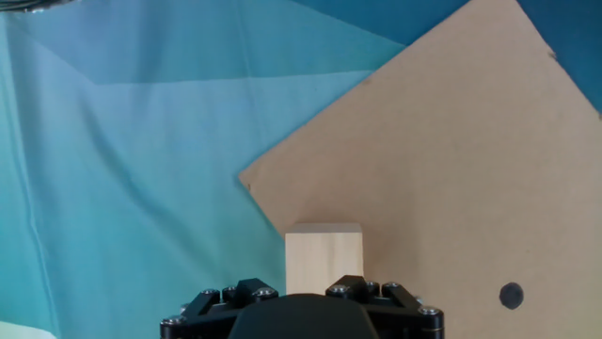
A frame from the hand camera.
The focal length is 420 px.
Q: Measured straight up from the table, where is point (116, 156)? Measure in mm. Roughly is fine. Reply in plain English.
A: Its height is 0 millimetres.
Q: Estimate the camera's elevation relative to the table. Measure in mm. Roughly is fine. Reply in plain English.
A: It's 389 millimetres up.
